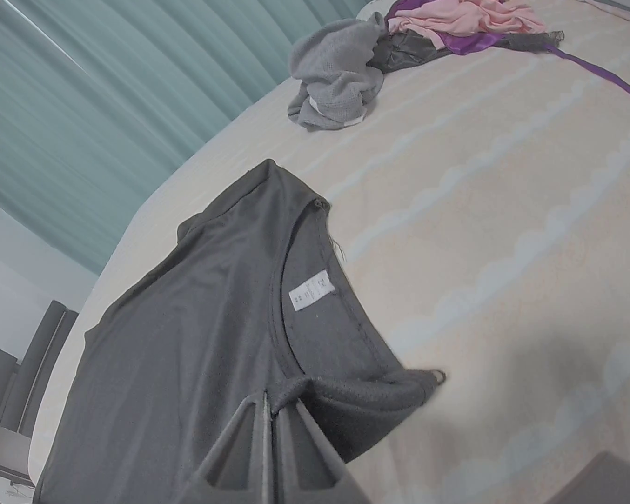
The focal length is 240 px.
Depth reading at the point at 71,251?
Depth: 1.662 metres.
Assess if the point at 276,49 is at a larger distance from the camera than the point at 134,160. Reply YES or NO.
NO.
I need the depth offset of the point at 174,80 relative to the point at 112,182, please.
That's about -0.295 metres.
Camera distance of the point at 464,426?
It's roughly 0.086 metres from the lens.
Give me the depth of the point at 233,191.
0.322 metres or so.
